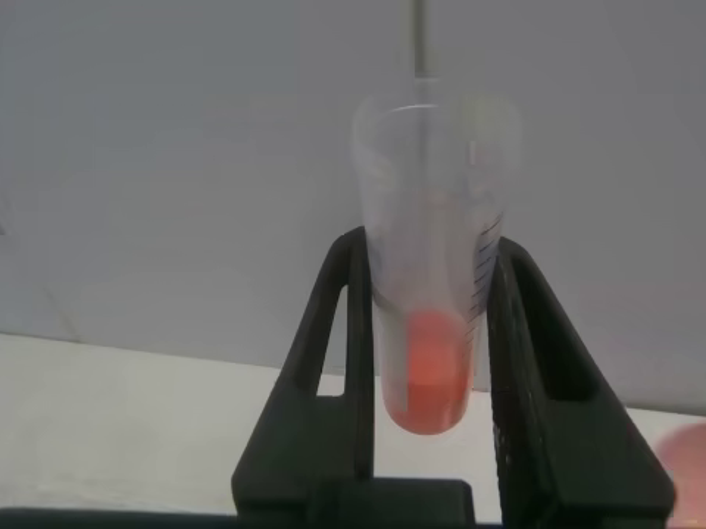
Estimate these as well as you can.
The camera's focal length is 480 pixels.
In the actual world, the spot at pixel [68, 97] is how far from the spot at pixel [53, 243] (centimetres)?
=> I get 15.7 centimetres.
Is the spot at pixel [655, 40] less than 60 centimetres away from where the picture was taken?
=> Yes
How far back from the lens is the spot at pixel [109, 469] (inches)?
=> It's roughly 16.6 inches from the lens.
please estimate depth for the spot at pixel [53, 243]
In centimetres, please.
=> 44.3 centimetres or so.
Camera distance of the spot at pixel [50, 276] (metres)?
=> It's 0.476 metres away.
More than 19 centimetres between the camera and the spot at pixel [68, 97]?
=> Yes
